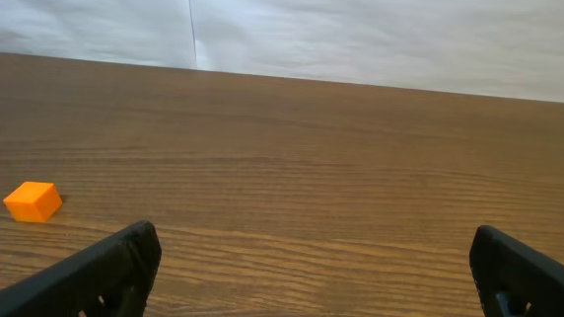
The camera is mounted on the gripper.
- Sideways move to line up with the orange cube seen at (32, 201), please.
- With respect to the gripper tips, the lateral displacement of the orange cube seen at (32, 201) is 25cm to the left.
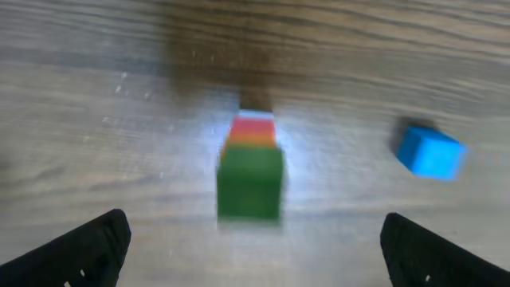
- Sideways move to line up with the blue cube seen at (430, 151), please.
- With respect to the gripper tips, the lateral displacement of the blue cube seen at (430, 151) is 11cm to the right.
